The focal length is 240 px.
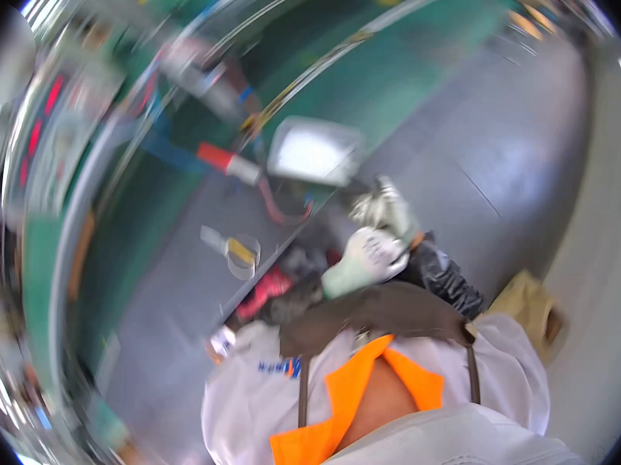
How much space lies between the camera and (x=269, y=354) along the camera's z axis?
0.830 ft

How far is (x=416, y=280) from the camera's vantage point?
1.208 ft

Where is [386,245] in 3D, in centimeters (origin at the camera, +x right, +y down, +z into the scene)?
(11.2, 1.9, 34.1)

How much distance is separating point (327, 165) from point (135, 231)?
73.3cm

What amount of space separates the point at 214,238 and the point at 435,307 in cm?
63.3

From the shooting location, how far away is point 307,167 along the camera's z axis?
630 millimetres

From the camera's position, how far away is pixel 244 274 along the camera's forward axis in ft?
2.23

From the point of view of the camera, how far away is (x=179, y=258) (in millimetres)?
692

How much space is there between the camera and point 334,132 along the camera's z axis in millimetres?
604

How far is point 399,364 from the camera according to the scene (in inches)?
7.35

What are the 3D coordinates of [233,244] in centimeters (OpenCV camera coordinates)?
(-22.4, 3.4, 67.6)

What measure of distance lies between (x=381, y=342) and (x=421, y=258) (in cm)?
21.2

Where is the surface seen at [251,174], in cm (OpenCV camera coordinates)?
(-16.3, -16.1, 63.3)

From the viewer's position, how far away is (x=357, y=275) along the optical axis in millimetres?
349

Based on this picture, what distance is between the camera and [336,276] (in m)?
0.37

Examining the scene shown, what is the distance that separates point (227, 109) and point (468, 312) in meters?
0.67
